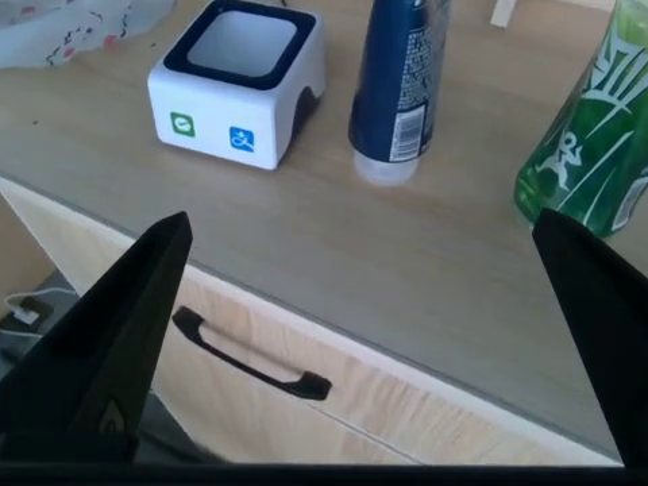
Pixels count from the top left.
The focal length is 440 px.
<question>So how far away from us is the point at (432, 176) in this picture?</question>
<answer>32.6 centimetres</answer>
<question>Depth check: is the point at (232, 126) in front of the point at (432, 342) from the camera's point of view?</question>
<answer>no</answer>
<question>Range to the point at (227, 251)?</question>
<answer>28.8 centimetres</answer>
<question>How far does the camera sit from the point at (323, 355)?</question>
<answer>29.3 centimetres</answer>
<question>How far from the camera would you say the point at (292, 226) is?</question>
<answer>29.9 centimetres</answer>
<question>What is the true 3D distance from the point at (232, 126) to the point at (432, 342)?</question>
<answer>18.9 centimetres</answer>
